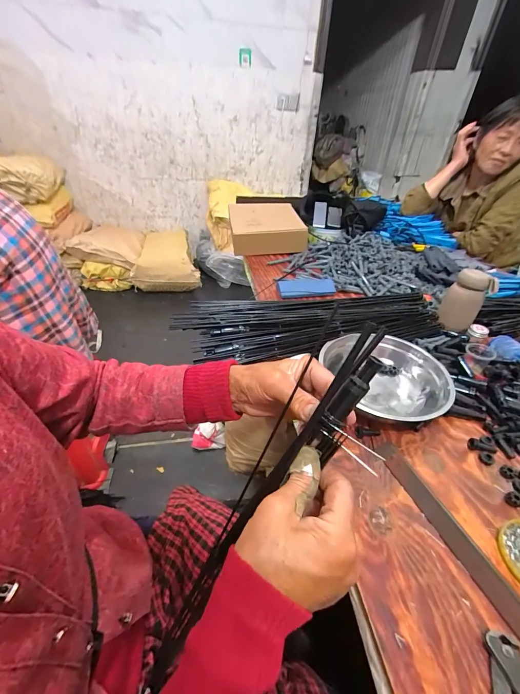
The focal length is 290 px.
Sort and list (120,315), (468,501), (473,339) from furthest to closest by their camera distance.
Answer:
(120,315), (473,339), (468,501)

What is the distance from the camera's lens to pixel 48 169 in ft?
6.687

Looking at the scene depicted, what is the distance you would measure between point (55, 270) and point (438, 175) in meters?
1.476

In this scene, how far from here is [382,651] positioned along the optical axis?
28.9cm

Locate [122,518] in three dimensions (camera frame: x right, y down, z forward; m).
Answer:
(-0.214, 0.267, 0.460)

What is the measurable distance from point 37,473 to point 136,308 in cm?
233.0

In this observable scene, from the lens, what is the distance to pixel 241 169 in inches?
100.03

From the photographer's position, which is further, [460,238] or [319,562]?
[460,238]

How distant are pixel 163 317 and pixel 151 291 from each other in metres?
0.231

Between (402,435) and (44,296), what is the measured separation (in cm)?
91.8

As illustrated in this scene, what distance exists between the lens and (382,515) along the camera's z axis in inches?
15.21

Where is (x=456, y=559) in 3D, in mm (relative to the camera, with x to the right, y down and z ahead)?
(232, 252, 349)

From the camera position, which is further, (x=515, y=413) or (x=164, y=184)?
(x=164, y=184)

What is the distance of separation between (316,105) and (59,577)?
116.67 inches

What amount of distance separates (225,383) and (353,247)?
856 millimetres

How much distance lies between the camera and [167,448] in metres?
1.288

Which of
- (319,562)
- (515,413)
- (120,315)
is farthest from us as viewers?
(120,315)

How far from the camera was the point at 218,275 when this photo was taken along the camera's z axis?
8.360 feet

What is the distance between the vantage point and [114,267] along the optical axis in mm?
2229

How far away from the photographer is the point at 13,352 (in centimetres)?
24.6

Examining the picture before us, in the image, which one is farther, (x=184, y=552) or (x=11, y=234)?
(x=11, y=234)

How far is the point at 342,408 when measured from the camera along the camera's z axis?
0.237m

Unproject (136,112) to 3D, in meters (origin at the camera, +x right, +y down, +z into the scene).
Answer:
(-0.897, -1.699, 2.136)
